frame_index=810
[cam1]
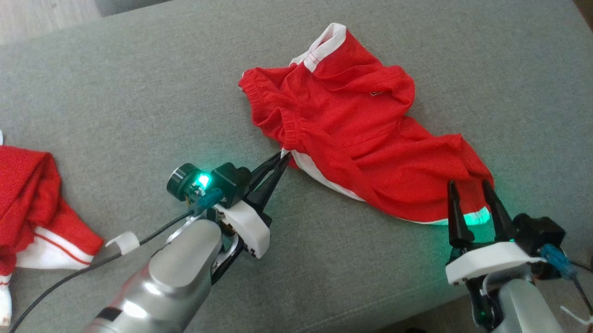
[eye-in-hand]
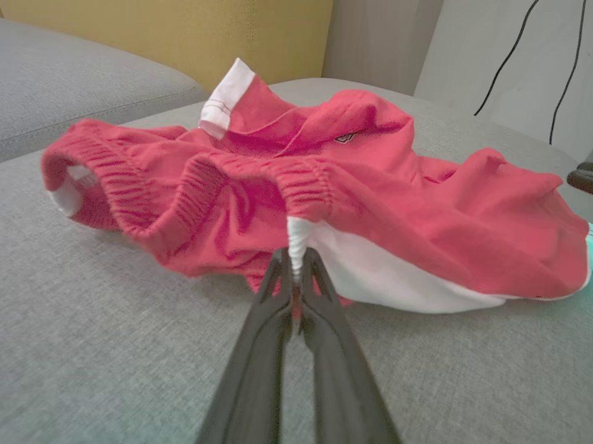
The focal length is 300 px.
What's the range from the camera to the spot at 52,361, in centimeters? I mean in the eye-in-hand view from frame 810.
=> It's 10.8 centimetres away.
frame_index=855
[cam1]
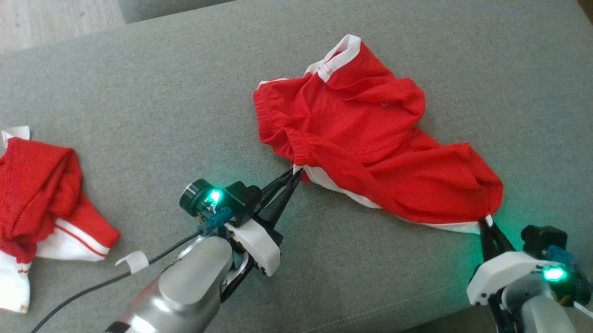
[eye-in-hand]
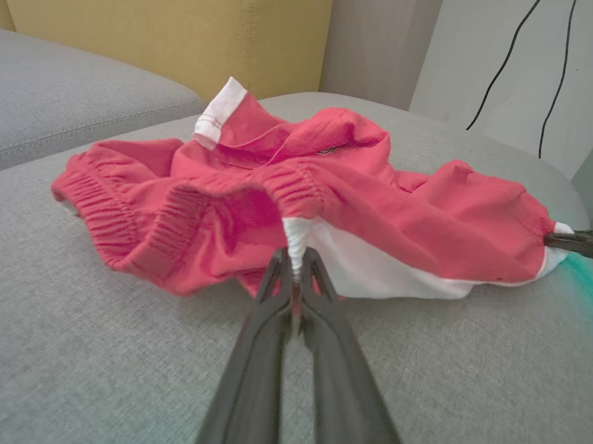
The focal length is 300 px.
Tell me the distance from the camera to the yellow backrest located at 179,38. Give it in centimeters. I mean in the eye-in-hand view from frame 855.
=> It's about 63.2 centimetres away.
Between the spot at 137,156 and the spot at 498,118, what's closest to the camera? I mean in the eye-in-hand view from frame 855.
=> The spot at 137,156 is nearer.
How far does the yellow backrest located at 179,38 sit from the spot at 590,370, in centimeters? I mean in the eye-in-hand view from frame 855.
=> 78.4 centimetres
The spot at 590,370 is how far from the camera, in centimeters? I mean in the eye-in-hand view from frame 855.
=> I'd estimate 16.9 centimetres.
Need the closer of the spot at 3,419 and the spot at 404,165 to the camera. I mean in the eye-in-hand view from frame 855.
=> Closer: the spot at 3,419
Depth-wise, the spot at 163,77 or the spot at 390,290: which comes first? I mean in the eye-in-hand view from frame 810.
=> That would be the spot at 390,290.
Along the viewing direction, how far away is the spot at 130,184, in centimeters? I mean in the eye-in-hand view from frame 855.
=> Around 13.3 centimetres.
